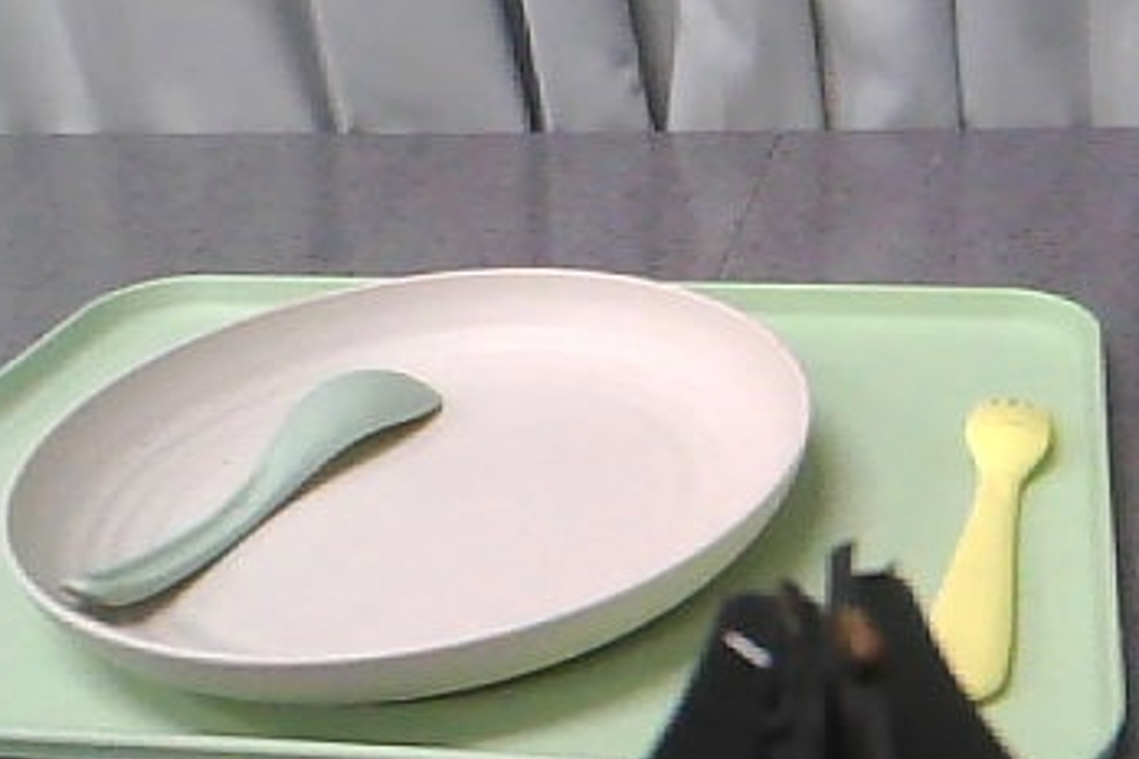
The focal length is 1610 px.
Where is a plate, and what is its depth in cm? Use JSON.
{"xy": [613, 446], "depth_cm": 50.8}
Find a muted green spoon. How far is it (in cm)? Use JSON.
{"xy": [351, 407], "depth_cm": 51.2}
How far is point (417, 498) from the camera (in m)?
0.48
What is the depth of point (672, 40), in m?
0.83
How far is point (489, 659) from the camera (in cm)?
37.8
